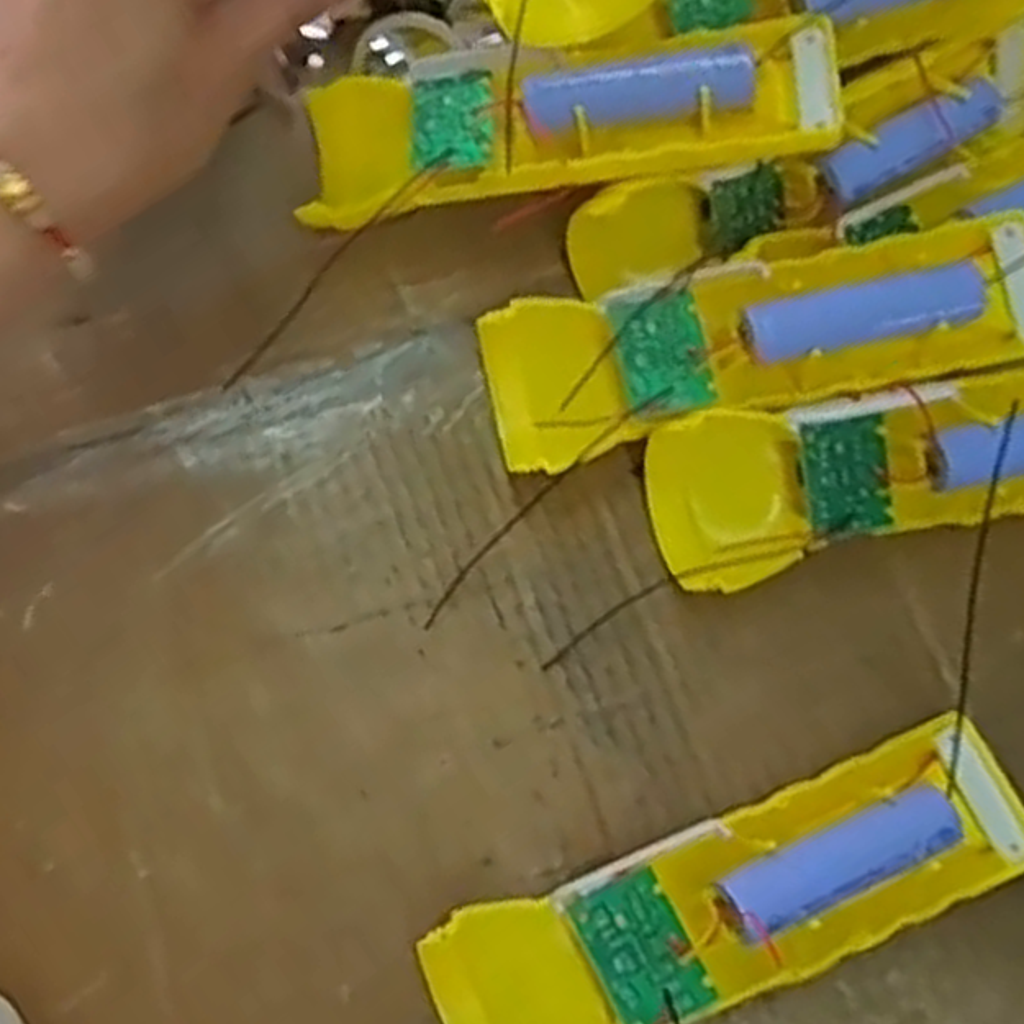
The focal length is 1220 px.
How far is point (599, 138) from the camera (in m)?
0.350
